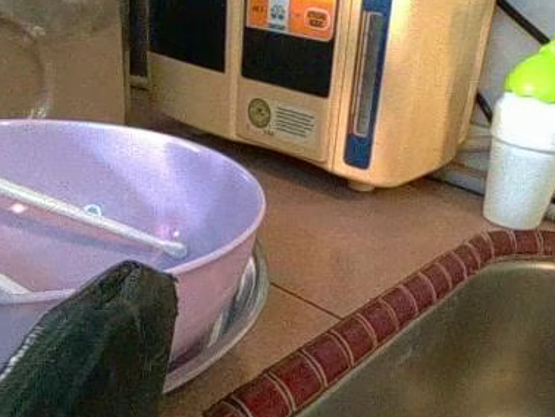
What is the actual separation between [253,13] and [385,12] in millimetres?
93

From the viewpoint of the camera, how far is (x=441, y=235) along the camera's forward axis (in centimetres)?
34.6

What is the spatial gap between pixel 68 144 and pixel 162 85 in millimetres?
205

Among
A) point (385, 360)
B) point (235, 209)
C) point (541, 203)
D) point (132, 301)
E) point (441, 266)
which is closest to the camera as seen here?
point (132, 301)

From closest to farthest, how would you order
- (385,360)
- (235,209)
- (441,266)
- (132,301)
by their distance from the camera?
(132,301) → (235,209) → (385,360) → (441,266)

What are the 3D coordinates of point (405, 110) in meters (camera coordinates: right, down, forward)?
(0.074, -0.056, 0.339)

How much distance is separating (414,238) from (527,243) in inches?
2.98

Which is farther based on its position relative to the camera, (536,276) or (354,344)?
(536,276)

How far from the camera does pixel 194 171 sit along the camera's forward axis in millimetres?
249

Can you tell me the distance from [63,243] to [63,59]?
0.538 feet

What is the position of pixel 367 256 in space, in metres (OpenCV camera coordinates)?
(0.049, 0.026, 0.314)

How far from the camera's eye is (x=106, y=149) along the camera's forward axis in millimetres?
259

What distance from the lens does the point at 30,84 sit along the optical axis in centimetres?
35.8

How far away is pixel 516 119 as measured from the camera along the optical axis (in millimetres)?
339

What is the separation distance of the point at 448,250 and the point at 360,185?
0.274ft

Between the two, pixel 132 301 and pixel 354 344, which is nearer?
pixel 132 301

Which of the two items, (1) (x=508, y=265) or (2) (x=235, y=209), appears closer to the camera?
(2) (x=235, y=209)

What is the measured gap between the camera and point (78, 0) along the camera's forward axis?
14.17 inches

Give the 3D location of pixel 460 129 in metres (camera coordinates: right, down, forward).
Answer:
(0.136, -0.058, 0.432)

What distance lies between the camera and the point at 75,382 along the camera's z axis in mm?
65

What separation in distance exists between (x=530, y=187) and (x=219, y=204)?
20.9 centimetres

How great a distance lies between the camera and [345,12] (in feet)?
1.101

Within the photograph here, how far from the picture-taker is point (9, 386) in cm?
6.4
